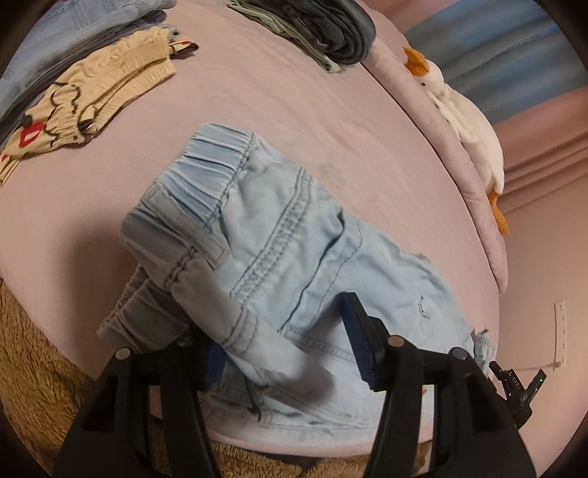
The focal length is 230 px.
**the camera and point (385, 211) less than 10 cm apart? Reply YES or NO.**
NO

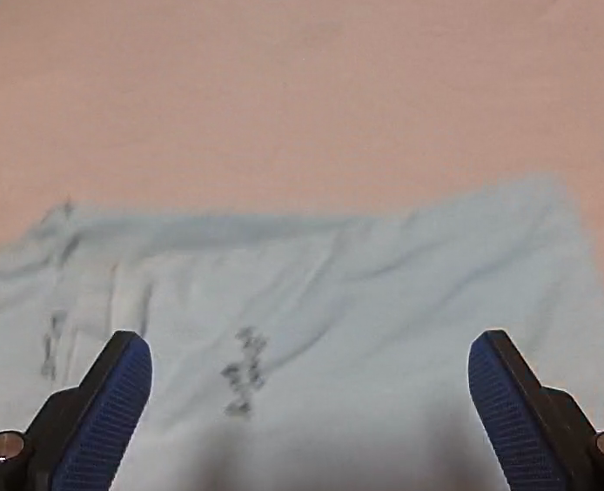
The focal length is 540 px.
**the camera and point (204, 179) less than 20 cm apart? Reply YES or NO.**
NO

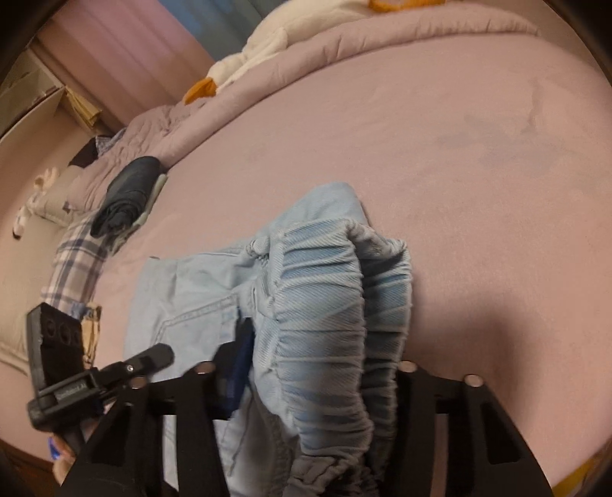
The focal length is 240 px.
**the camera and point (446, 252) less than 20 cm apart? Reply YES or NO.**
YES

